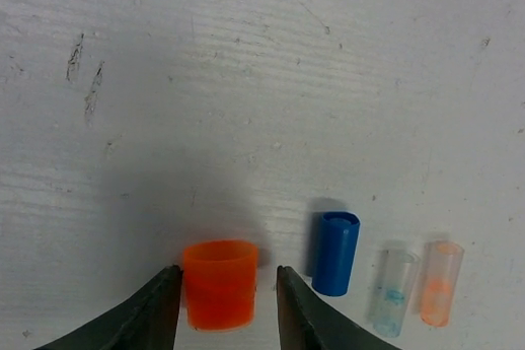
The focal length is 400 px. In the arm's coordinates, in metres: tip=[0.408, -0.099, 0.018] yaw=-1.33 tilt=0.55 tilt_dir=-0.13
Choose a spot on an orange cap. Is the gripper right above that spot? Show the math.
Orange cap: at (221, 267)
Spot straight below the gripper: (233, 274)
Gap right in the picture ≈ -0.005 m
Gap up in the picture ≈ 0.007 m
Picture right, in the arm's axes = (cos(yaw), sin(yaw)) = (cos(-1.33), sin(-1.33)) = (0.238, -0.971)
Picture up, in the arm's axes = (-sin(yaw), cos(yaw)) = (0.971, 0.238)
Move = gap right × picture right + gap up × picture up = -0.005 × (0.238, -0.971) + 0.007 × (0.971, 0.238) = (0.006, 0.007) m
Target = tip + move = (0.408, -0.099) + (0.006, 0.007) = (0.414, -0.092) m
Length of the move = √(0.006² + 0.007²) = 0.009 m
Lined up (within 0.02 m)? 0.009 < 0.02, so yes
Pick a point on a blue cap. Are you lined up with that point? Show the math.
Blue cap: at (341, 225)
Spot straight below the gripper: (233, 274)
Gap right in the picture ≈ 0.040 m
Gap up in the picture ≈ 0.018 m
Picture right, in the arm's axes = (cos(yaw), sin(yaw)) = (cos(-1.33), sin(-1.33)) = (0.238, -0.971)
Picture up, in the arm's axes = (-sin(yaw), cos(yaw)) = (0.971, 0.238)
Move = gap right × picture right + gap up × picture up = 0.040 × (0.238, -0.971) + 0.018 × (0.971, 0.238) = (0.027, -0.035) m
Target = tip + move = (0.408, -0.099) + (0.027, -0.035) = (0.435, -0.134) m
Length of the move = √(0.027² + (-0.035)²) = 0.044 m
Lined up (within 0.02 m)? 0.044 ≥ 0.02, so no
